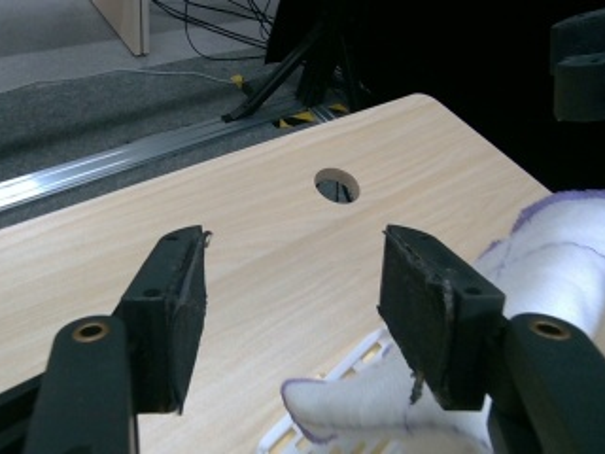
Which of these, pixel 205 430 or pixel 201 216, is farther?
pixel 201 216

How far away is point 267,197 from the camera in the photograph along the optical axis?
39.0 centimetres

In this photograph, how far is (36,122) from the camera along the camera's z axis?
116.3 centimetres

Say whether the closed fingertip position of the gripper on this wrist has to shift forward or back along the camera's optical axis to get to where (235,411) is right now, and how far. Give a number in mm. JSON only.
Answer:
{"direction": "forward", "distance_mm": 159}

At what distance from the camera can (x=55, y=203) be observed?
101.8 centimetres

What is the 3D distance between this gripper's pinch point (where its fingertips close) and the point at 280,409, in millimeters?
205

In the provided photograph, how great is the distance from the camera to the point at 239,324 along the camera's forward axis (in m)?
0.31

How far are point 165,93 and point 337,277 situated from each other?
1.26 metres

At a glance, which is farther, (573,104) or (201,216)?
(201,216)

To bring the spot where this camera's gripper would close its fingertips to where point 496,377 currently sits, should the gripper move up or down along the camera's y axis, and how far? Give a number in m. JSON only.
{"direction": "down", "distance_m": 0.019}

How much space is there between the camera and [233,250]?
1.131 ft

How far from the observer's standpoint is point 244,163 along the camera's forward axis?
0.41 meters

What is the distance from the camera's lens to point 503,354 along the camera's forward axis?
0.231 feet

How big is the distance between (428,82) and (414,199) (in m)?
0.90

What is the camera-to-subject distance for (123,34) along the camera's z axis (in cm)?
148.2

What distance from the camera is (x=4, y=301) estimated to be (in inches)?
10.44

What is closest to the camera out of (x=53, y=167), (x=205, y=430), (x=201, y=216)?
(x=205, y=430)

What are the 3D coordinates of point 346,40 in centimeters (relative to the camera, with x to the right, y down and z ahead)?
(14.5, -62.0, 137.8)

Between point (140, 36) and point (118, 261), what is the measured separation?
1.39 m

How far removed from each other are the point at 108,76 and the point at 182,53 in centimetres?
31.9

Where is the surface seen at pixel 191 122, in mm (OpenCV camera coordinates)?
(-373, -354, 1347)

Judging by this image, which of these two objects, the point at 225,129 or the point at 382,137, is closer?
the point at 382,137

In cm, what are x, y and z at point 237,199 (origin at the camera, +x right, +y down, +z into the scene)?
(-6.2, -2.6, 37.9)

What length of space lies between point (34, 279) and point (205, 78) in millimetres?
1372

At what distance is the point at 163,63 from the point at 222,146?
47.7cm

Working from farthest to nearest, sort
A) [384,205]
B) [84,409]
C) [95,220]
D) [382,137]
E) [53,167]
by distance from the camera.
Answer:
[53,167], [382,137], [384,205], [95,220], [84,409]

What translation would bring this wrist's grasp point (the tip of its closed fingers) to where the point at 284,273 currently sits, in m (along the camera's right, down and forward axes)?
(-0.015, 0.033, 0.234)
